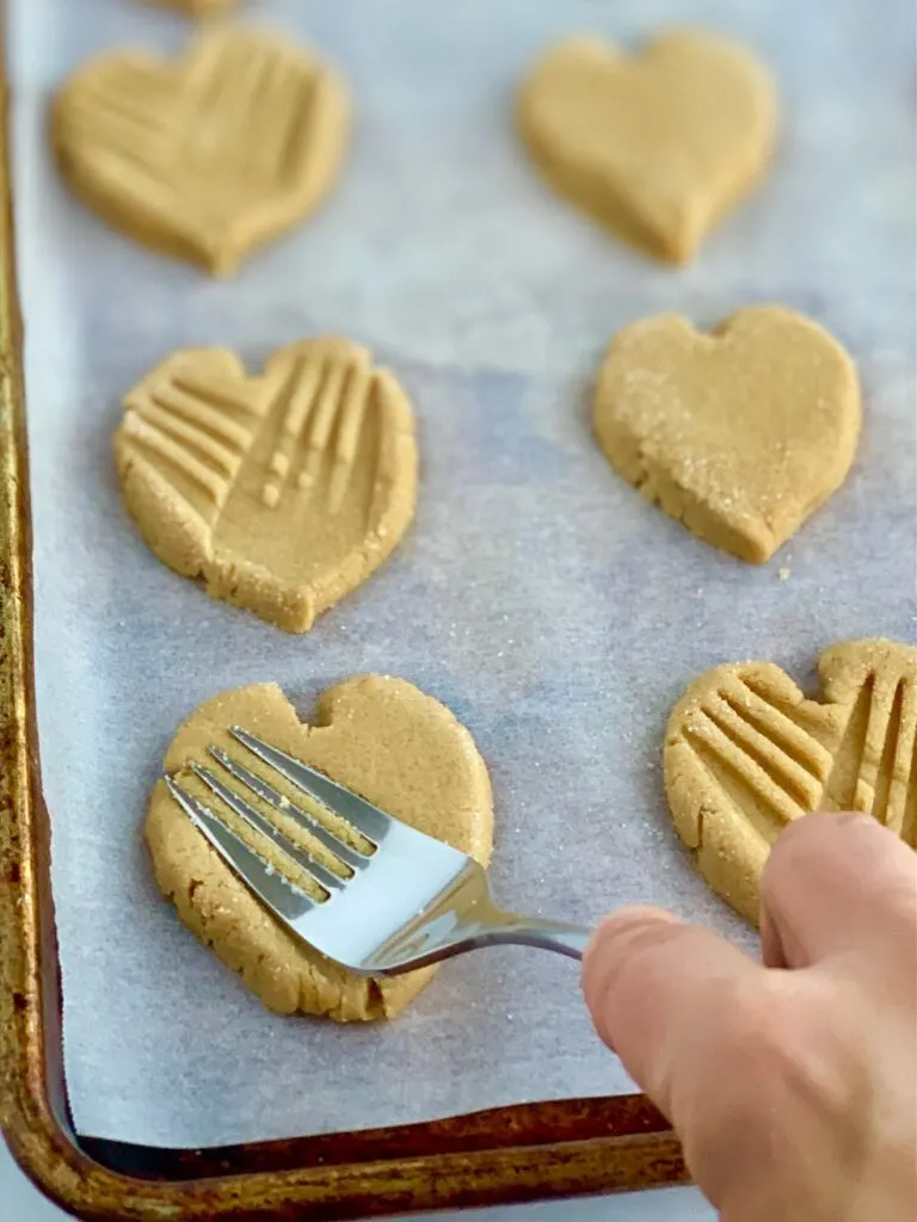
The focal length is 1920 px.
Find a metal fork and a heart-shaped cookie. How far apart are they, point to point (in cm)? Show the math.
Metal fork: at (374, 884), depth ≈ 35.2 cm
Heart-shaped cookie: at (355, 757), depth ≈ 37.3 cm
Difference in the image plane ≈ 2.2 cm
Depth difference = 37.3 − 35.2 = 2.1 cm
Total distance = √(difference in the image plane² + depth difference²) = √(2.2² + 2.1²) = 3.0 cm
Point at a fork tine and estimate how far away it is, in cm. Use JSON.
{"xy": [320, 788], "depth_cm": 36.6}
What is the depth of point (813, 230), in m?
0.466
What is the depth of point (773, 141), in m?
0.483
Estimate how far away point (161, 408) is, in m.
0.424
